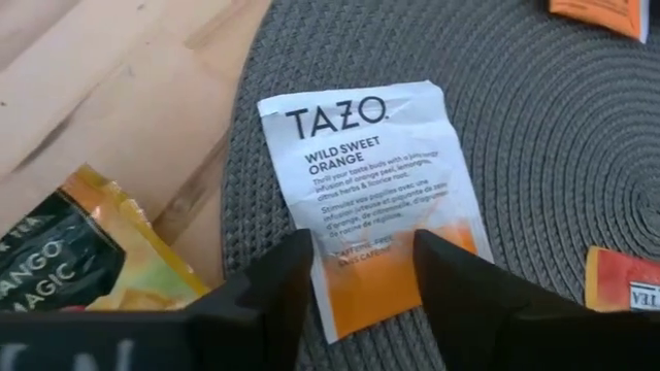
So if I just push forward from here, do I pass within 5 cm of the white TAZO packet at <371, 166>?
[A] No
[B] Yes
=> [B]
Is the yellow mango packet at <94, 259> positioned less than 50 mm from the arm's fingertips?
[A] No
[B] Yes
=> [A]
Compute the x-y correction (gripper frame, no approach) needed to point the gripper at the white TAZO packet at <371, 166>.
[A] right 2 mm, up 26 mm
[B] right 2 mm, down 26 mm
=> [A]
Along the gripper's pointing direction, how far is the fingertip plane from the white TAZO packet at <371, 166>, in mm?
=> 5 mm
